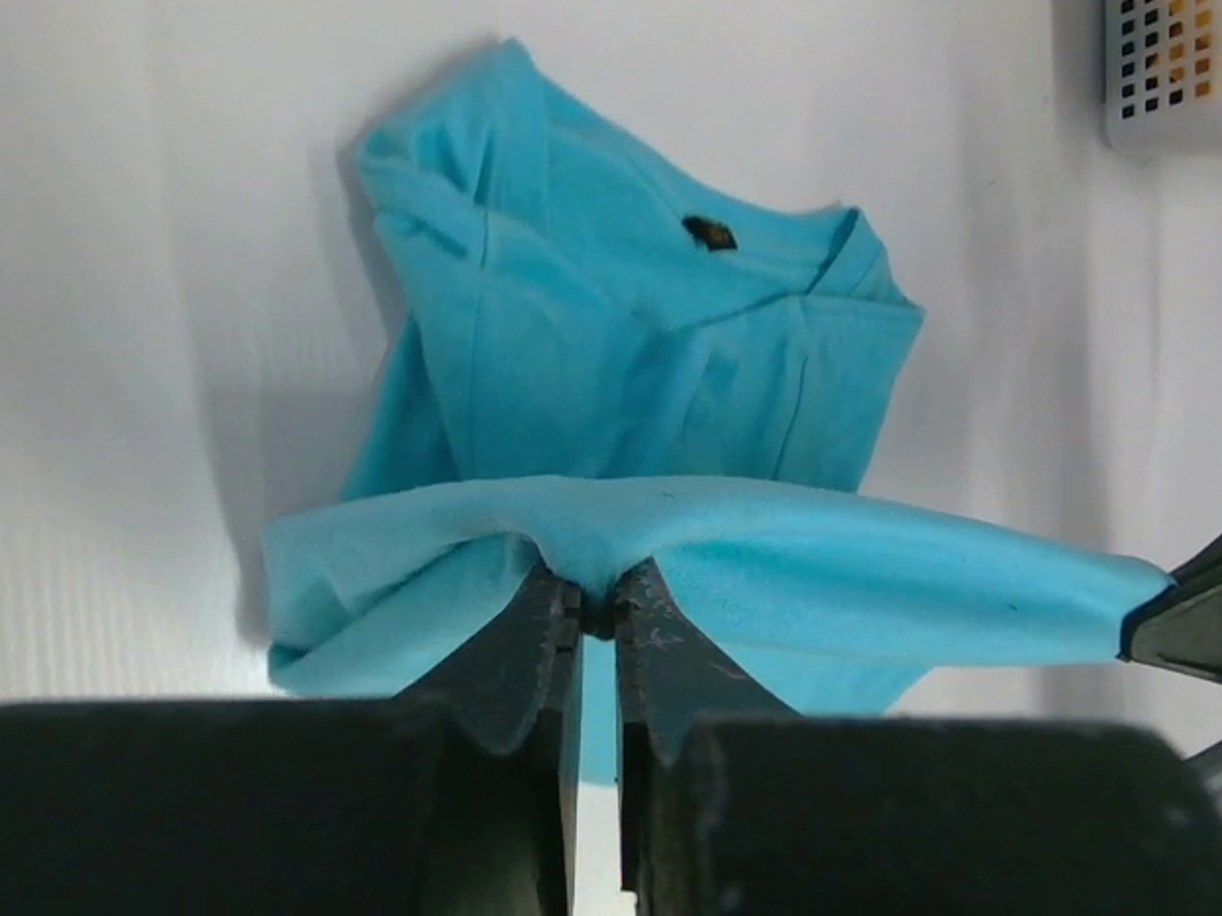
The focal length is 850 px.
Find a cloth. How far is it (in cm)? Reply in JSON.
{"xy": [850, 591], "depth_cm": 19.7}
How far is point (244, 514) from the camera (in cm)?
26.4
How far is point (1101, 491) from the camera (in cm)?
48.4
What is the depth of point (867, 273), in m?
0.374
